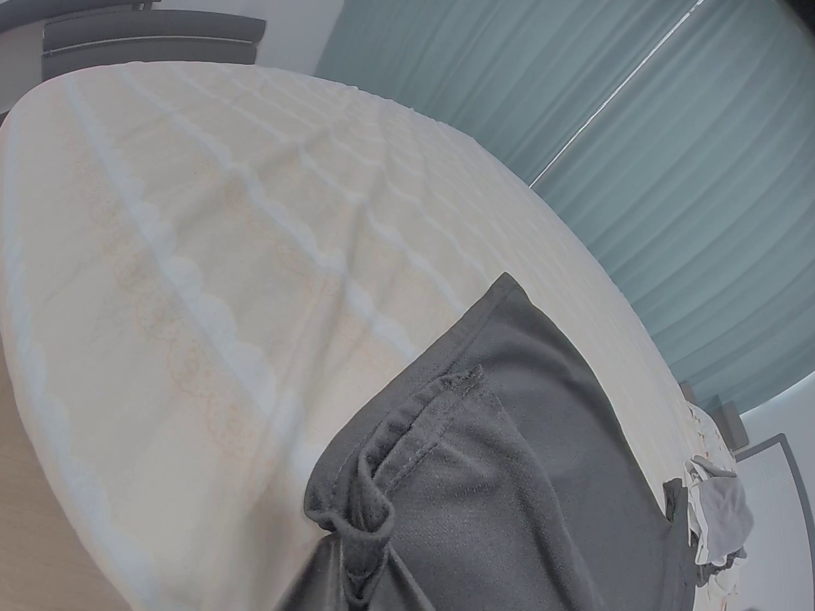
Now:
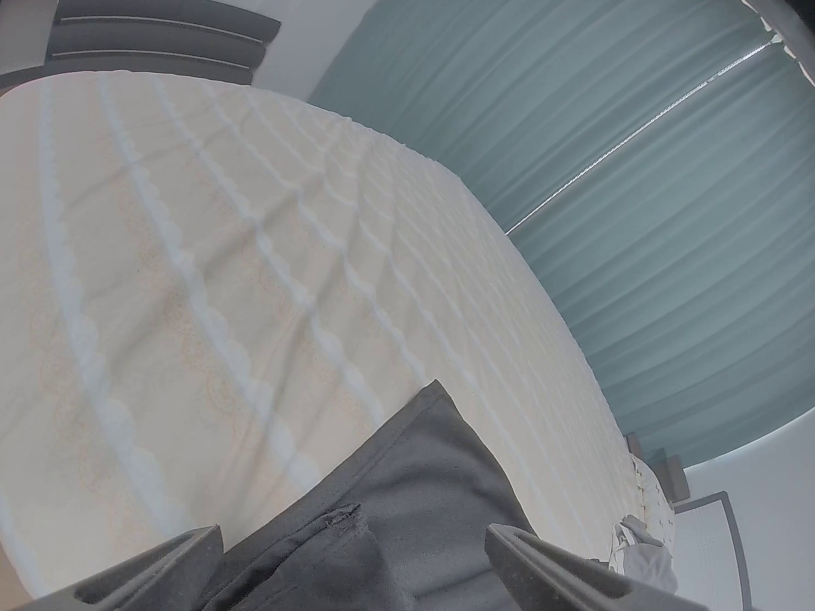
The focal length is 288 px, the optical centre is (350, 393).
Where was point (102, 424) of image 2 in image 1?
[166, 276]
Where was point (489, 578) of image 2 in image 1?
[592, 474]
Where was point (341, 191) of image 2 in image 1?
[367, 134]
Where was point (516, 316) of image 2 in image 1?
[555, 249]
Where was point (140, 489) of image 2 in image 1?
[207, 332]
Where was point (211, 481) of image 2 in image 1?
[289, 328]
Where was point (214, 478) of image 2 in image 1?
[292, 325]
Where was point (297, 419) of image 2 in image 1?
[372, 285]
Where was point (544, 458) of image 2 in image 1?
[612, 374]
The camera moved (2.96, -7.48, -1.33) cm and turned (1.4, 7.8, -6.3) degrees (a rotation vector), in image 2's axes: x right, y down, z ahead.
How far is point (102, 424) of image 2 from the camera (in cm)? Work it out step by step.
Match in image 1: (166, 276)
Lens distortion: too large to triangulate
Depth: about 11.3 cm
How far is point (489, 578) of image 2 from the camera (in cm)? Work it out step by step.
Match in image 1: (592, 474)
Lens distortion: too large to triangulate
Depth: about 20.6 cm
